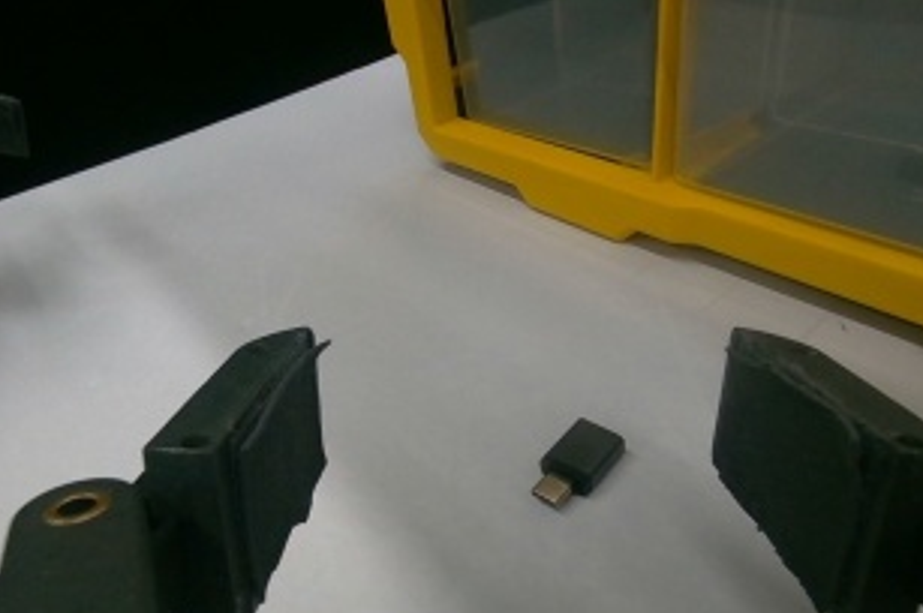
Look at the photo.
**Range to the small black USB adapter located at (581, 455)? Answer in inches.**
6.6

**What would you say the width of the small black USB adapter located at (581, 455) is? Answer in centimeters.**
1.4

